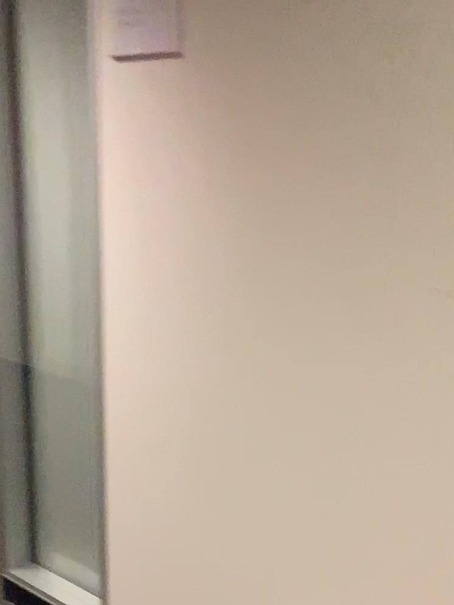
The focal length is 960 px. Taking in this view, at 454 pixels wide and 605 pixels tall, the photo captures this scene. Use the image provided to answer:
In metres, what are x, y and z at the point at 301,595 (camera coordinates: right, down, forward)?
(0.15, 0.59, 1.94)

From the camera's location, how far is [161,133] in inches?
79.8

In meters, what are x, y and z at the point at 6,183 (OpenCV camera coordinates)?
(-0.58, -0.32, 2.53)

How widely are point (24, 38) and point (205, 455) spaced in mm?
1165

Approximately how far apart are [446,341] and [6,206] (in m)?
1.35

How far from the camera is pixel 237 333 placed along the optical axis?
6.41 ft

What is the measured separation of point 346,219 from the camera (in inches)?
68.5

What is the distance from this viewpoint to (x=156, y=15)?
78.1 inches

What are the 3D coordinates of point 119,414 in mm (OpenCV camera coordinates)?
(-250, 262, 2231)

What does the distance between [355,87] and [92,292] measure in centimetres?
99

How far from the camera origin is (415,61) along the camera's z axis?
5.28 feet

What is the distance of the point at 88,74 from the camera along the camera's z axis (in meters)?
2.32

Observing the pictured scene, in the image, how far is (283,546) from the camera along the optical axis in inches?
76.7

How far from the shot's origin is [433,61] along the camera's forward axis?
5.21ft

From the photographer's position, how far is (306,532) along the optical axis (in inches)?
74.9
